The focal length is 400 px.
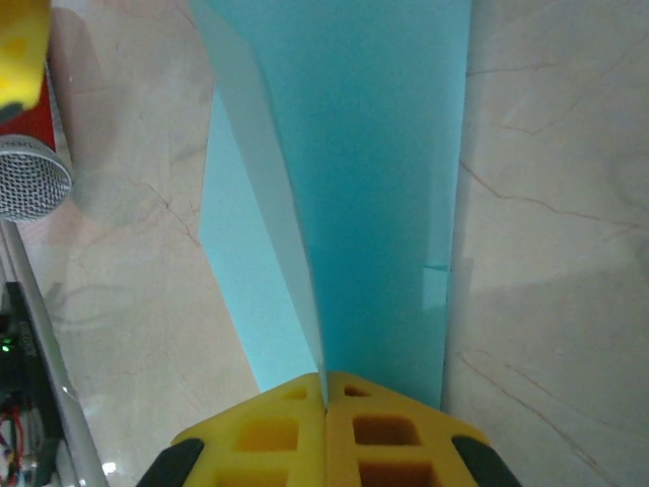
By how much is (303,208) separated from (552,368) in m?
0.07

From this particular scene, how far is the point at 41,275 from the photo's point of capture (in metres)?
0.32

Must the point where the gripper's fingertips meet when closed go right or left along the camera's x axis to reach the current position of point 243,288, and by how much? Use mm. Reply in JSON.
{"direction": "left", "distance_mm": 26}

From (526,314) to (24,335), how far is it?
39.1cm

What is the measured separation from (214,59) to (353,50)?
70 millimetres

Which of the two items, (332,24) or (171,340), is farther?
(171,340)

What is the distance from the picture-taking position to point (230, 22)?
13.8 cm

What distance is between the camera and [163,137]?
0.568 ft

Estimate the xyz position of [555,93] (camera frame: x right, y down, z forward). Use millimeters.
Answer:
(41, -26, 68)

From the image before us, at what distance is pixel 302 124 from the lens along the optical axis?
110 mm

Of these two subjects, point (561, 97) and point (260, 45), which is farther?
point (260, 45)

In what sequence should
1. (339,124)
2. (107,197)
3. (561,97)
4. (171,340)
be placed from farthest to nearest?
(107,197), (171,340), (339,124), (561,97)

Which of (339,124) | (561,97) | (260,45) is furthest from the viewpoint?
(260,45)

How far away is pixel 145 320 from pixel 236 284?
0.238 ft

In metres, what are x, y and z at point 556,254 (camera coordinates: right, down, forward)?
(0.040, 0.002, 0.067)

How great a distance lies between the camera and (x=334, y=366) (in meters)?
0.10

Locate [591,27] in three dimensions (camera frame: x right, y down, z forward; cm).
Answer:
(4.5, -3.6, 6.5)

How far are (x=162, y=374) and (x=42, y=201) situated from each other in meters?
0.16

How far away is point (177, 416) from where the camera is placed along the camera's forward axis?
6.13 inches

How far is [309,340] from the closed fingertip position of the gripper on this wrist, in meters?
0.02

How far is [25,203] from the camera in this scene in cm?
24.6

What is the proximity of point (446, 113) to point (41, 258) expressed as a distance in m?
0.35

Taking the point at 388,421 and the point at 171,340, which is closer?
the point at 388,421

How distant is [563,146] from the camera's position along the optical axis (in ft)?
0.22

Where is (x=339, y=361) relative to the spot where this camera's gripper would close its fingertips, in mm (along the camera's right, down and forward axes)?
(3, -7, 4)

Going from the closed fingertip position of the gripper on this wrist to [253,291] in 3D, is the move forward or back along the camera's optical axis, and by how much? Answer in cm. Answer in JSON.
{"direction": "forward", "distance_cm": 3.3}

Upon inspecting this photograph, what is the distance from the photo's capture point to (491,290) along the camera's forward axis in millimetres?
74
